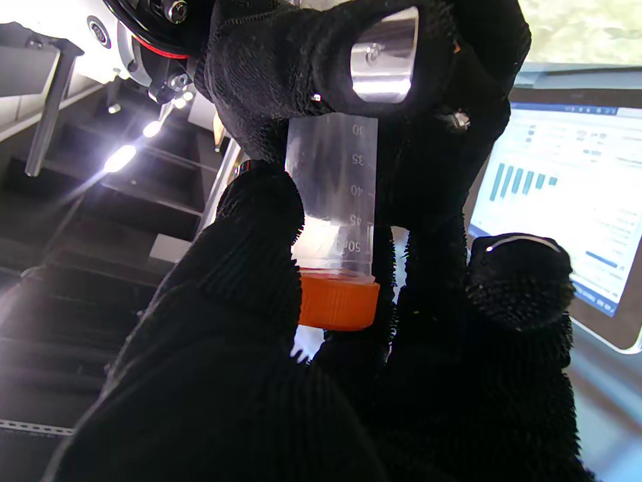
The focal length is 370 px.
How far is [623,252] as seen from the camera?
0.521 meters

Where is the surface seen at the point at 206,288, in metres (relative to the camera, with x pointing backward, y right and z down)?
(-0.071, -0.022, 0.009)

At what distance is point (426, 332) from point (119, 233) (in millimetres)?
4319

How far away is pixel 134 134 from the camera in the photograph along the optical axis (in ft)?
13.229

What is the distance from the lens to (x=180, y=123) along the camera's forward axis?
164.21 inches

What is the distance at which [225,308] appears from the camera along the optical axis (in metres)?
0.069

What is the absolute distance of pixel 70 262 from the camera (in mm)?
3189

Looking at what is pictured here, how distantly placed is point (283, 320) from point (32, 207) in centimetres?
462.3

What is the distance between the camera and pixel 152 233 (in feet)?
13.328

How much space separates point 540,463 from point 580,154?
0.698 metres

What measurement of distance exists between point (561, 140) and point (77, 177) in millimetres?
4412

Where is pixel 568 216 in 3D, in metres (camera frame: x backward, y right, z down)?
(-0.604, 0.416, -0.041)

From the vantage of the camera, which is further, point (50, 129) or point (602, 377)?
point (50, 129)

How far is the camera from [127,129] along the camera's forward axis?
4019mm

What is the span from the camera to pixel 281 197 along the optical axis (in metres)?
0.096

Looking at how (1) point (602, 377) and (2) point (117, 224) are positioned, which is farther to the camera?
(2) point (117, 224)

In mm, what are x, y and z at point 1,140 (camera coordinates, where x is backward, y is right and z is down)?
(-3412, -2979, -936)

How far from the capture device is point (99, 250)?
3.497 m

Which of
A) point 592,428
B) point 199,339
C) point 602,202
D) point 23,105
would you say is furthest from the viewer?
point 23,105

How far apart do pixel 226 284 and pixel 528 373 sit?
82 mm

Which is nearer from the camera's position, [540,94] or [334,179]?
[334,179]

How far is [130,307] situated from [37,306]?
0.617m

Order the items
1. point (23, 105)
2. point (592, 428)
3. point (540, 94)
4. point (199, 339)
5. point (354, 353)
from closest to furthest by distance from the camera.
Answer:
1. point (199, 339)
2. point (354, 353)
3. point (592, 428)
4. point (540, 94)
5. point (23, 105)
